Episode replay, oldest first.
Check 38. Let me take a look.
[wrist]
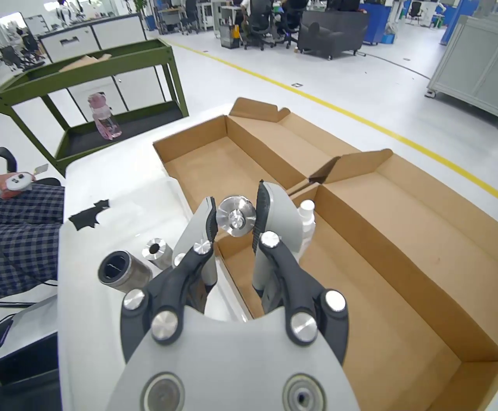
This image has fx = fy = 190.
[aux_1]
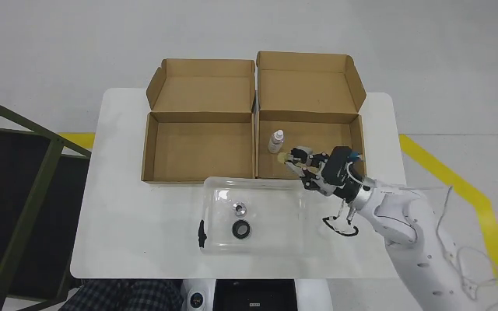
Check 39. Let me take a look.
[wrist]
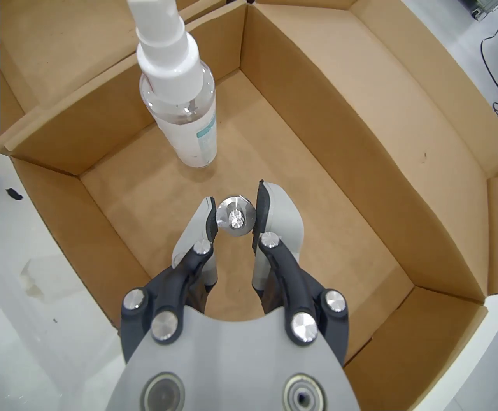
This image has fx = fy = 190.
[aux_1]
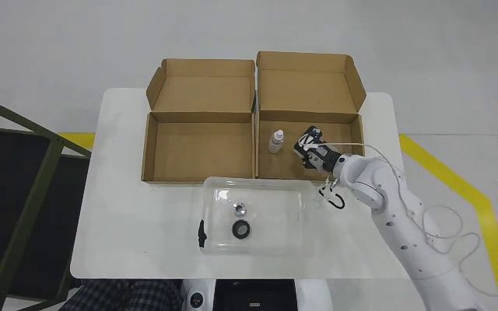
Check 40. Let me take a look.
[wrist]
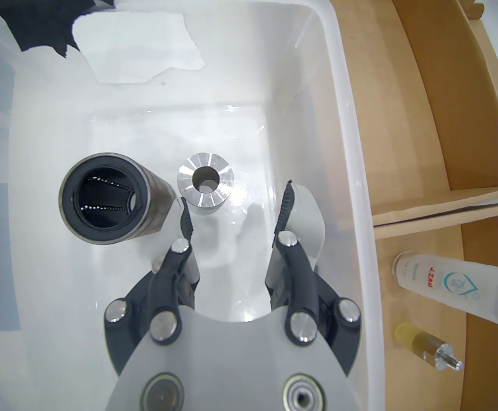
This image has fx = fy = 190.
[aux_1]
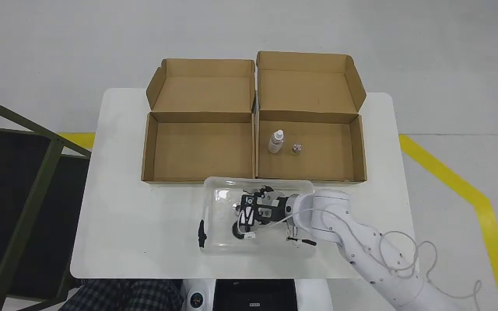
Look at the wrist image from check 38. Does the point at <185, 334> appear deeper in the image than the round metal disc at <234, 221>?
nope

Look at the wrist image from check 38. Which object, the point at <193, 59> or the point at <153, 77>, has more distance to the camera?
the point at <193, 59>

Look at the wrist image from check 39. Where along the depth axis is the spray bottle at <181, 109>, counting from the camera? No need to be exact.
9cm

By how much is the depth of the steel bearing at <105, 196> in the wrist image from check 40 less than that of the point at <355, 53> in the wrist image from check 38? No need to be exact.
285cm

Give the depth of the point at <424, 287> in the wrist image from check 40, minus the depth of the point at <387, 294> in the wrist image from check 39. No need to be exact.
-3cm

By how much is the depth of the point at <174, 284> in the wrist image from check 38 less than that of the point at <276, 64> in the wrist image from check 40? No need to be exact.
7cm

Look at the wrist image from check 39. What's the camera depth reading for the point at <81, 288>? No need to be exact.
17cm

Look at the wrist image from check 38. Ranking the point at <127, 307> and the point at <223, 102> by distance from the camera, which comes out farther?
the point at <223, 102>

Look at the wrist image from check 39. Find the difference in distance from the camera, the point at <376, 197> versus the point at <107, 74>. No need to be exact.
4cm

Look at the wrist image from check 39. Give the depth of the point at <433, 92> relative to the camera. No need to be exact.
23cm

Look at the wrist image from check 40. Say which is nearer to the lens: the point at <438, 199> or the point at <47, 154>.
the point at <47, 154>

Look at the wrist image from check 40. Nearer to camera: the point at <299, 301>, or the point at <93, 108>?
the point at <299, 301>

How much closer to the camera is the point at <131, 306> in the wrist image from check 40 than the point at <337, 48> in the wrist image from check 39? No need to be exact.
10cm

